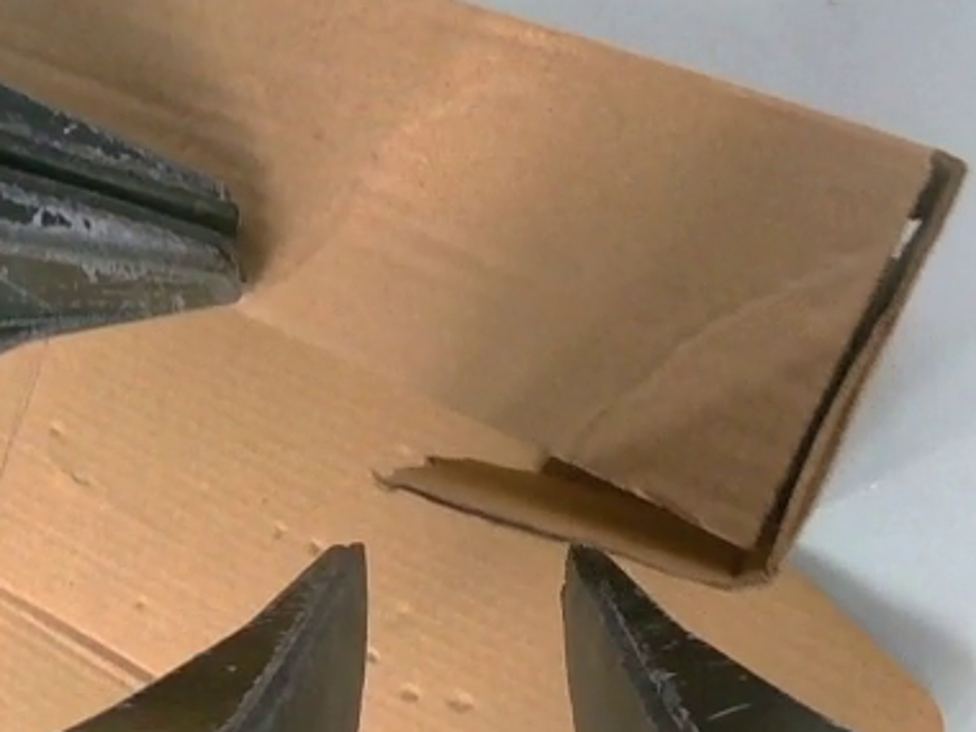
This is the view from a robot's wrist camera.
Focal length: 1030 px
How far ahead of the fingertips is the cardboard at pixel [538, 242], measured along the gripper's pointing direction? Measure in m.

Roughly 0.02m

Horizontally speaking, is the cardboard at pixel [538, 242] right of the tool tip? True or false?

True

